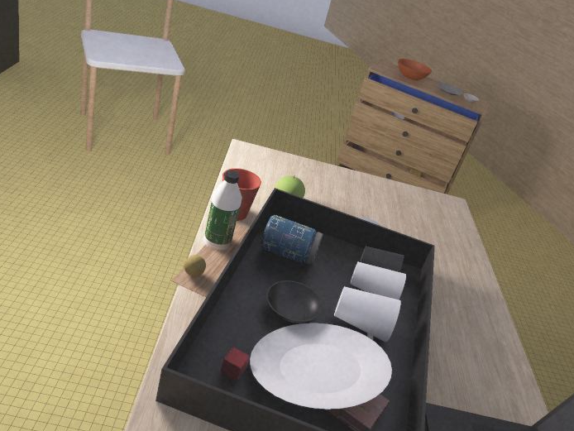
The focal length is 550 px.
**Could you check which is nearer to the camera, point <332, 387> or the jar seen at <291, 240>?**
point <332, 387>

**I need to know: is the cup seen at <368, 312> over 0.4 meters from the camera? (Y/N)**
Y

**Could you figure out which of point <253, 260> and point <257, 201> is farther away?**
point <257, 201>

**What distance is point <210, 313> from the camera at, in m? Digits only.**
1.032

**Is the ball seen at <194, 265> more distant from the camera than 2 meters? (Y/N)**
N

